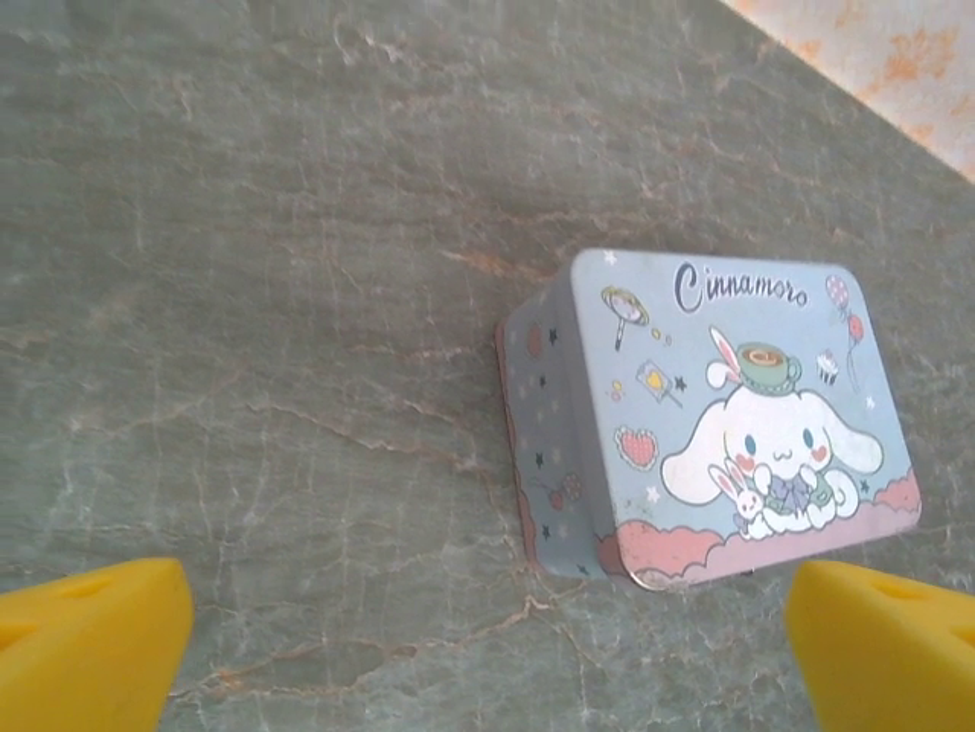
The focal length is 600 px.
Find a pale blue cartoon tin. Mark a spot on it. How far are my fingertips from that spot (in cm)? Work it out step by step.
Where the fingertips would meet: pixel (487, 589), depth ~ 9.4 cm
Pale blue cartoon tin: pixel (706, 427), depth ~ 23.4 cm
Forward = object depth - fingertip depth = 23.4 - 9.4 = 14.0 cm
Right of the fingertips ~ 8.7 cm
Down from the fingertips ~ -1.1 cm
Distance = sqrt(forward**2 + right**2 + down**2) = sqrt(14.0**2 + 8.7**2 + (-1.1)**2) = 16.5 cm
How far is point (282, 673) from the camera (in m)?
0.219
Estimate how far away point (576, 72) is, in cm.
37.0
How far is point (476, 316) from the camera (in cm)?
29.3
